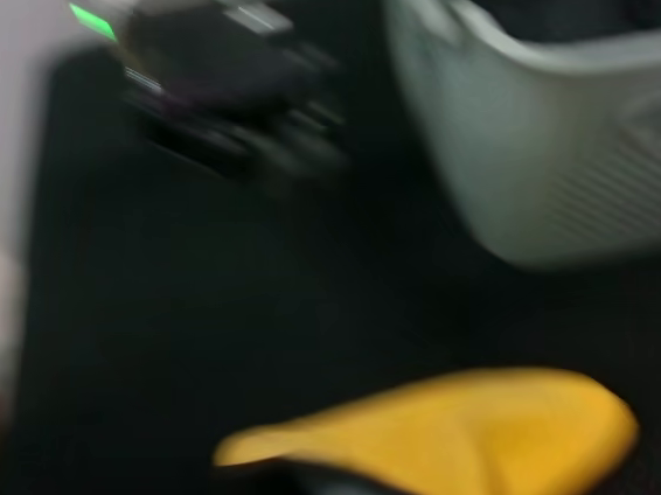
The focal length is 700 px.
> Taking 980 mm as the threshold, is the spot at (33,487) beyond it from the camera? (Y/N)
N
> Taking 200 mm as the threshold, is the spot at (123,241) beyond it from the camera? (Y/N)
Y
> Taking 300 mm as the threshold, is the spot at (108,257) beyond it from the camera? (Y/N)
Y
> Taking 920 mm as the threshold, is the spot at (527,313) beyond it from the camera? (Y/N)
N
